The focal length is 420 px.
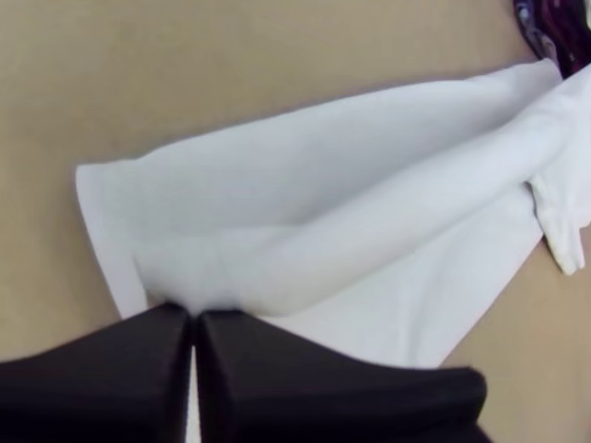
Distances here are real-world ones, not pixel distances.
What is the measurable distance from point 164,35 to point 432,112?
19.6 cm

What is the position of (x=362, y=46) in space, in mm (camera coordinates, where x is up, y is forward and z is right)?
(143, 328, 62)

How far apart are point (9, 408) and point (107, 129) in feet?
0.663

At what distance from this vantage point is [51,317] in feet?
0.581

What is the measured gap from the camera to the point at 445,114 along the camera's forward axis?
301 mm

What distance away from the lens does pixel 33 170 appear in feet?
0.605

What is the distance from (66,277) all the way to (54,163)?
6.1 centimetres

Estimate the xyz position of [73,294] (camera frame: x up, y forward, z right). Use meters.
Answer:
(-0.038, 0.185, -0.109)

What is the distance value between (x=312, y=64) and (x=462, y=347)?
24.7cm

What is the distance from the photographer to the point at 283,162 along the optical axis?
8.93 inches

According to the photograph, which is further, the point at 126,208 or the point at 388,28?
the point at 388,28

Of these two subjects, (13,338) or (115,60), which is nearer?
(13,338)

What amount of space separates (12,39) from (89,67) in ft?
0.173

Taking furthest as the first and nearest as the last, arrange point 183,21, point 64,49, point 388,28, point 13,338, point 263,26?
1. point 388,28
2. point 263,26
3. point 183,21
4. point 64,49
5. point 13,338

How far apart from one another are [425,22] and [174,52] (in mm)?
285

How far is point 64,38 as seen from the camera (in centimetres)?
20.5

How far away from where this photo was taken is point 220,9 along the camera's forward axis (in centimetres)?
26.5

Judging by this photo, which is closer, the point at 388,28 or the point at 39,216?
the point at 39,216

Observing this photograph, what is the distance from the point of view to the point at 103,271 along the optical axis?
17.8cm

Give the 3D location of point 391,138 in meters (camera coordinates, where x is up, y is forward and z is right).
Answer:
(0.052, 0.267, 0.064)

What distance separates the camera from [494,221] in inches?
13.60

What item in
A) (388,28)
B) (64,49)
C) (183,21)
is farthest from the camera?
(388,28)

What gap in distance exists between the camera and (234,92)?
25.5 centimetres
